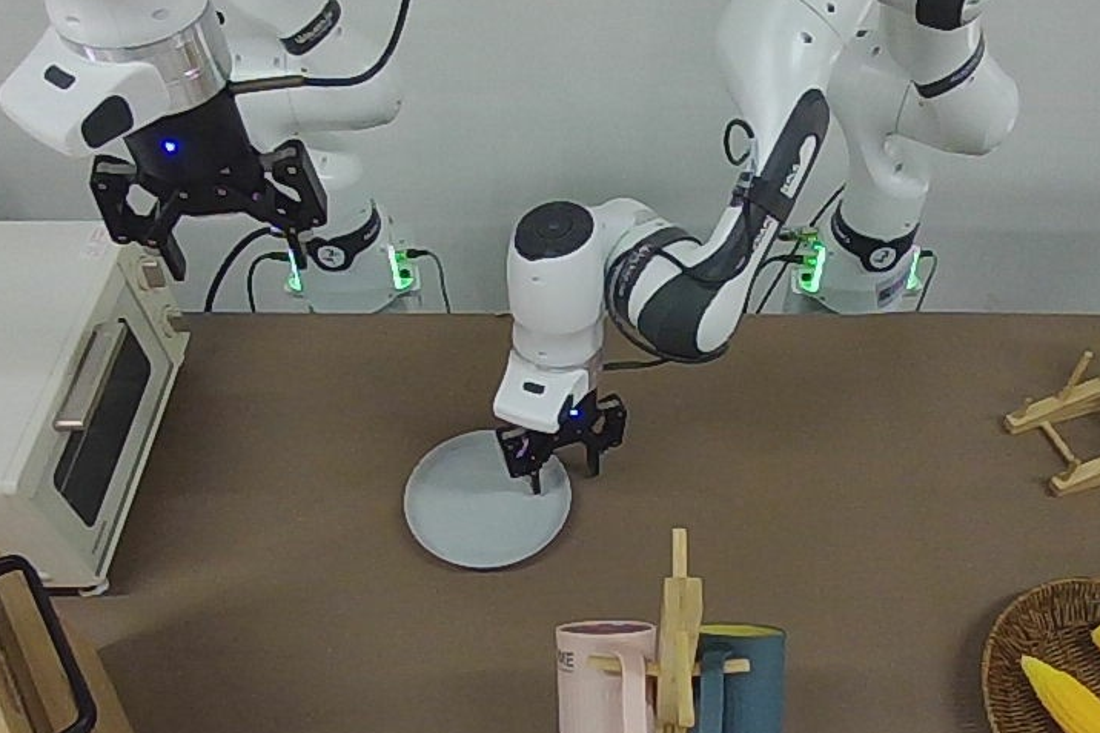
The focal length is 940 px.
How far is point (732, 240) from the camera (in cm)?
81.6
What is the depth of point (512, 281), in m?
0.831
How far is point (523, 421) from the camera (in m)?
0.890
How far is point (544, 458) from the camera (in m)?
1.022
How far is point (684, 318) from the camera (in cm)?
82.2
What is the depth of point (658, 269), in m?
0.833
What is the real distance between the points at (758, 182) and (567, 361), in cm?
23.4
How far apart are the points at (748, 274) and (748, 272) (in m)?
0.002
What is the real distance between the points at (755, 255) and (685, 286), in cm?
7.6
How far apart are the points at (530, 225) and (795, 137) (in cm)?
23.8
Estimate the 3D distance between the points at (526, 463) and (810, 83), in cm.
47.7
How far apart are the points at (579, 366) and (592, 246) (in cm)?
12.6
